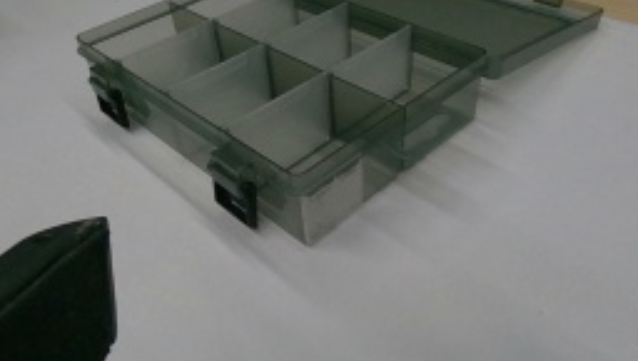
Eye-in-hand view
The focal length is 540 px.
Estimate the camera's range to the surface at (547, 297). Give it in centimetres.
20.5
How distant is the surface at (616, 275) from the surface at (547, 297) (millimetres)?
31
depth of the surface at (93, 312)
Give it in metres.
0.081
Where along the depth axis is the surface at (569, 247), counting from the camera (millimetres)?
222
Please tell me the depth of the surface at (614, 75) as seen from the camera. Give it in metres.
0.310
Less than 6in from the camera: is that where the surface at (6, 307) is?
Yes.
